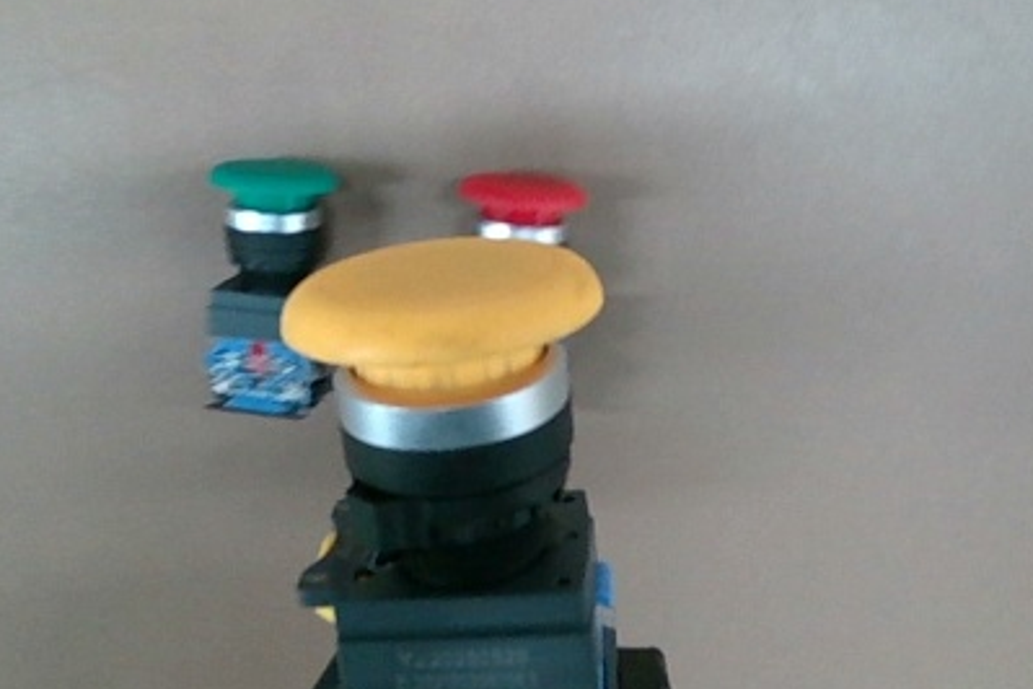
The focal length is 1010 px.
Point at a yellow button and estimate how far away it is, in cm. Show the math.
Pixel: (436, 319)
Opposite edges: (283, 338), (602, 302)
Apparent size = √((602 - 283)² + (338 - 302)²) = 321 px
Physical size ≈ 4.1 cm
Depth = focal length · physical size / apparent size = 1010 · 4.1 / 321 = 12.9 cm
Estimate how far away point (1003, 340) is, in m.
0.322
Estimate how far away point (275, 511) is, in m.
0.360
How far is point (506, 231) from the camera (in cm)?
29.8
